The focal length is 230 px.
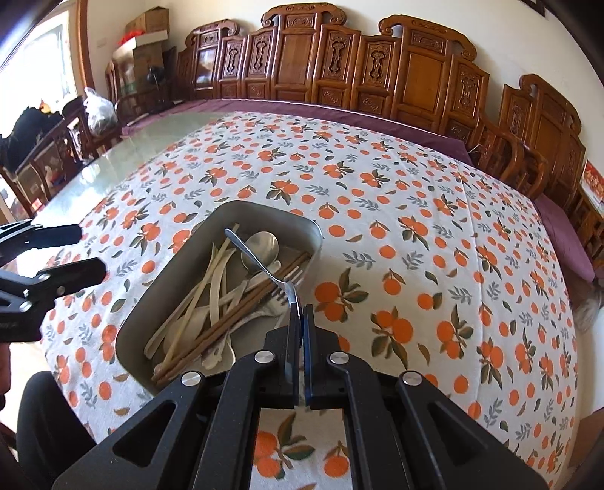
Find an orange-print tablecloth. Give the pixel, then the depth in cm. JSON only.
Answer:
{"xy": [434, 234], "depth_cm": 30.0}

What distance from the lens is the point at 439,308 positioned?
0.738 feet

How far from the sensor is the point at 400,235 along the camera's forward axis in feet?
0.969

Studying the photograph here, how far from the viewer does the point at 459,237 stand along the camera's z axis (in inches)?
11.75

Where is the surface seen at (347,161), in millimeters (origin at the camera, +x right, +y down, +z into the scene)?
(91, -179, 419)

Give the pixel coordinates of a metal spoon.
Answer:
[261, 264]

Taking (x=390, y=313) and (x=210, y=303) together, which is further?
(x=390, y=313)

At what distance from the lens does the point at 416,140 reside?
811mm

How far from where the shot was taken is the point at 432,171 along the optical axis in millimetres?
423

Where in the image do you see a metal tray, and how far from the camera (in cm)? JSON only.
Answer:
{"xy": [170, 287], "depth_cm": 20.0}

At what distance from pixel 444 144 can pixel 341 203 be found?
0.876 m

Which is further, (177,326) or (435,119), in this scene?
(435,119)

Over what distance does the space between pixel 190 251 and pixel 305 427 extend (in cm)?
19.8

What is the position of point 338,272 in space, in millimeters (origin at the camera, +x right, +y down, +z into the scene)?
(41, 20, 256)

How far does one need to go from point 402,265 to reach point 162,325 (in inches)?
10.82

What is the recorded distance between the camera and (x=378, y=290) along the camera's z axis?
0.242 m

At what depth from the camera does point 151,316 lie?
0.592 feet

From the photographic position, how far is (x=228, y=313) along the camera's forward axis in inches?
7.86

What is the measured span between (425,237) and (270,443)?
309mm

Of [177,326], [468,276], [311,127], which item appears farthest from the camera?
[311,127]
